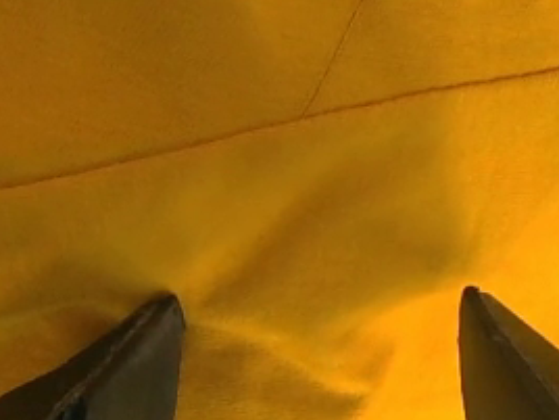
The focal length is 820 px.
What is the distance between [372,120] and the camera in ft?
0.448

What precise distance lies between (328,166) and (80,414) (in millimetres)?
65

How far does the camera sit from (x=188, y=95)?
0.127 meters

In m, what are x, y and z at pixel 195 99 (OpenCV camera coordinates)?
(-0.013, -0.017, 0.128)

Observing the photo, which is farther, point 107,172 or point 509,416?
point 107,172

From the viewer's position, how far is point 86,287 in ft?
0.465

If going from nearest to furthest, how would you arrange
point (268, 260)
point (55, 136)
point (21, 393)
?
point (21, 393) → point (55, 136) → point (268, 260)

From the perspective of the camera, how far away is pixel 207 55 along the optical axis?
4.89 inches

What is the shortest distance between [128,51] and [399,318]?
73 mm

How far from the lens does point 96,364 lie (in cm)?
10.7

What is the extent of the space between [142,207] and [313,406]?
58 millimetres

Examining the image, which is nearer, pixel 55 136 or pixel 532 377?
pixel 532 377

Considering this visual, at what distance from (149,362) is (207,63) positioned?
4.6 cm

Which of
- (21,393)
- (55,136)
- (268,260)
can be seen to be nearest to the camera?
(21,393)

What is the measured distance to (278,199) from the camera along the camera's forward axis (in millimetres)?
141

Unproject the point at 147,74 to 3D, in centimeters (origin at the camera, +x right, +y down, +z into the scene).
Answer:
(-2.0, -2.0, 12.4)

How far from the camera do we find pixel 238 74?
12.7cm

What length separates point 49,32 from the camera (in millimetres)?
118

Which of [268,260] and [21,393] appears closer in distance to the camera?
[21,393]

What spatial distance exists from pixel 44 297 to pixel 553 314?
0.101 metres

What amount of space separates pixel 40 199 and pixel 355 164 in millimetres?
52

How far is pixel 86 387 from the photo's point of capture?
0.099 m

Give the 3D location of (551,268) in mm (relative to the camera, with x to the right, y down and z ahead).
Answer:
(54, 12, 159)
